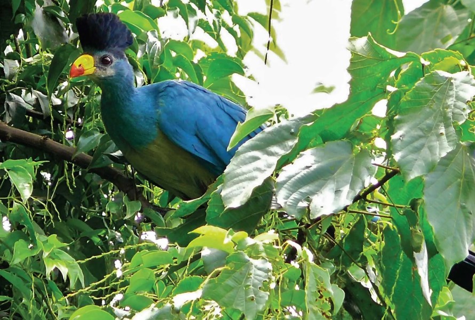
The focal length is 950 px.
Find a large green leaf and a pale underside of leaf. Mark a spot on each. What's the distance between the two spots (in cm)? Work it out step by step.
Large green leaf: pixel (361, 87), depth ≈ 159.1 cm
Pale underside of leaf: pixel (323, 179), depth ≈ 161.5 cm
Offset across the image ≈ 16.7 cm
Depth offset = 161.5 − 159.1 = 2.4 cm
Straight-line distance = √(offset across the image² + depth offset²) = √(16.7² + 2.4²) = 16.9 cm
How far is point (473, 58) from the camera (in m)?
1.604
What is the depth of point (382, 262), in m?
1.748
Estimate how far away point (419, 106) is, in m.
1.538
